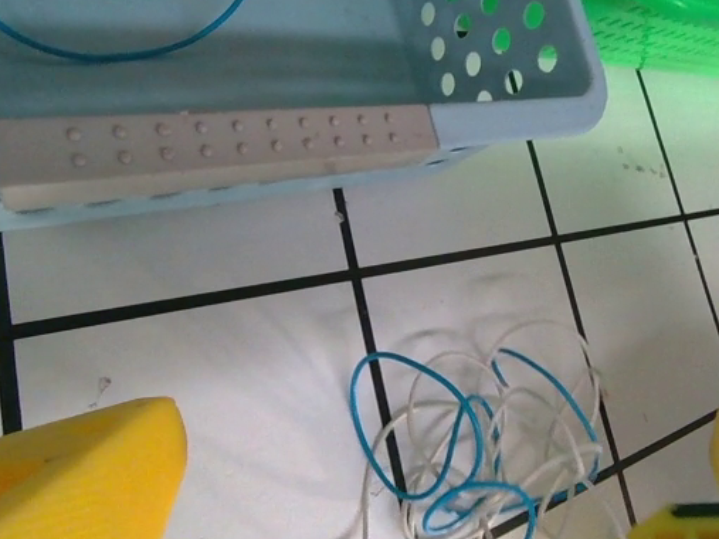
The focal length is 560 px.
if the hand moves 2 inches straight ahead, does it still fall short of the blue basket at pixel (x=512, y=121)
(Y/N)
Y
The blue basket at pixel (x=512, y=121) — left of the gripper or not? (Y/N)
N
